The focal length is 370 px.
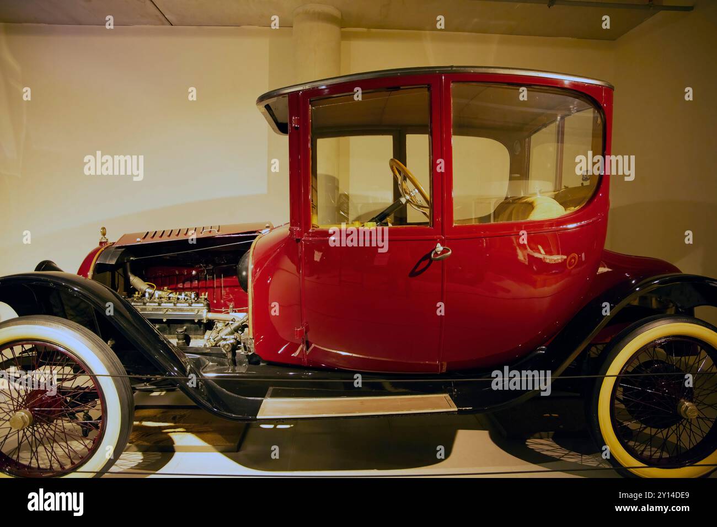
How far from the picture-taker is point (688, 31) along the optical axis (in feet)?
9.82

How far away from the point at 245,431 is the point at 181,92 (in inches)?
126

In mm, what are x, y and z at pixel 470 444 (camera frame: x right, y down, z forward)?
(625, 1013, 2096)

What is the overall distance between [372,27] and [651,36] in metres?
2.50

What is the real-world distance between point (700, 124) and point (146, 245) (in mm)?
4176

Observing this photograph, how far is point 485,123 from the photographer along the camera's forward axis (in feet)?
6.81

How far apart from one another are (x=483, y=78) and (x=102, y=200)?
12.2ft

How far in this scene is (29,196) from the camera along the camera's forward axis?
12.1 feet

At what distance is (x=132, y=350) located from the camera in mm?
2080

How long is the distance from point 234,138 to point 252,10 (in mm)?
1119

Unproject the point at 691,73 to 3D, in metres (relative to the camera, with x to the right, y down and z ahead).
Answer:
(2.64, -1.51, 2.97)

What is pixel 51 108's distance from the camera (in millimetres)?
3639

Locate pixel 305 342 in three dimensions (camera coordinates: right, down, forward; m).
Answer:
(-0.27, 0.41, 1.95)

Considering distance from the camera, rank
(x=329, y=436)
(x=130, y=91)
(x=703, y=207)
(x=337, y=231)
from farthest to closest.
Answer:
1. (x=130, y=91)
2. (x=703, y=207)
3. (x=329, y=436)
4. (x=337, y=231)

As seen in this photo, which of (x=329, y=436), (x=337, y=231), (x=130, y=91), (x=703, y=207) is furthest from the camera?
(x=130, y=91)

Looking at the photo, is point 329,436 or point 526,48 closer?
point 329,436

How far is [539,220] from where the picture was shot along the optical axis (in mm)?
1823

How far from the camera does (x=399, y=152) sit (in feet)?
7.04

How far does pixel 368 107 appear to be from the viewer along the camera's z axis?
6.28ft

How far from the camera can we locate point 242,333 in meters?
2.12

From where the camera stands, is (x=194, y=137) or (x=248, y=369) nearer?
(x=248, y=369)

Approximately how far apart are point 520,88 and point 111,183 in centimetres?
377
